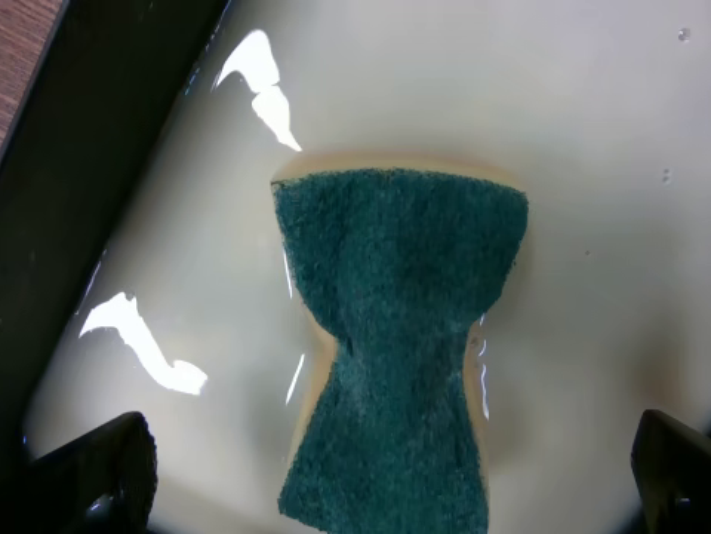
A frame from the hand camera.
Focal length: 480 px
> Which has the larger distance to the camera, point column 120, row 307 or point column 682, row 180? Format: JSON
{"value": "point column 120, row 307"}
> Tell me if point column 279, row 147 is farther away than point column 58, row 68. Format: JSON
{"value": true}
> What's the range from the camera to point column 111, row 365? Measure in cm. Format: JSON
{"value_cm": 14.4}
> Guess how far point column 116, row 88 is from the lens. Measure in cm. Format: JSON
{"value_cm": 10.5}
